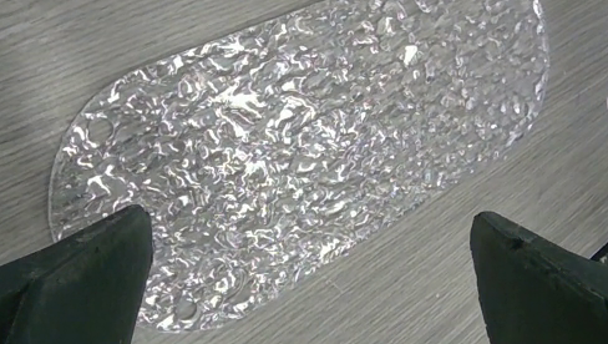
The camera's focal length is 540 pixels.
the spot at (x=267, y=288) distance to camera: 0.253 metres
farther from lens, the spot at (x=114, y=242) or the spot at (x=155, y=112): the spot at (x=155, y=112)
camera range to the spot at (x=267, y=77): 0.241 metres
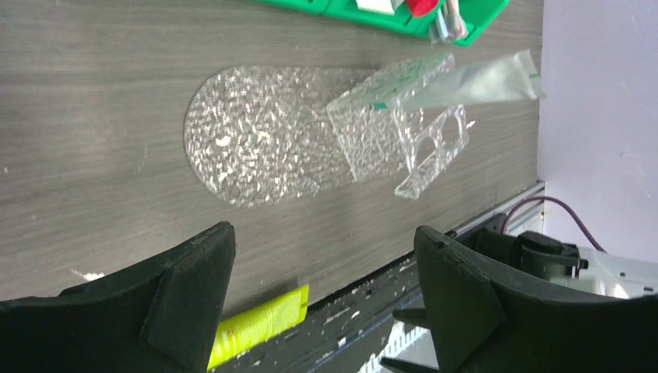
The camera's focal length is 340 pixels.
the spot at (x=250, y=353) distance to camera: 0.307 metres
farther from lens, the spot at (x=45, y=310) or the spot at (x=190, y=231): the spot at (x=190, y=231)
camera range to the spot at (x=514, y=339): 0.069 metres
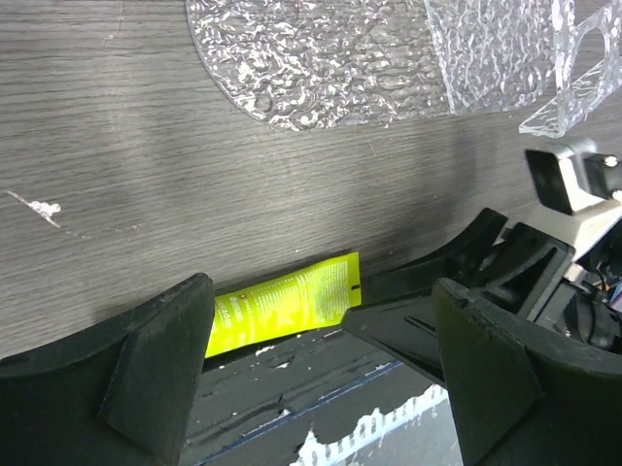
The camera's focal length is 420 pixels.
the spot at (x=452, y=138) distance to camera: 0.295 metres
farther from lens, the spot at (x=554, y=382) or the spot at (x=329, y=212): the spot at (x=329, y=212)
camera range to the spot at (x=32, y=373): 0.063 metres
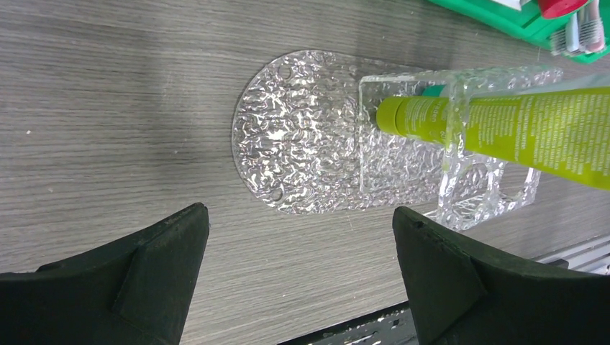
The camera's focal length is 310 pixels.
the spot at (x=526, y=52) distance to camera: 0.315 metres
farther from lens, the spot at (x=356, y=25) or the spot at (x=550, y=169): the spot at (x=356, y=25)
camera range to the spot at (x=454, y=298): 0.089 metres
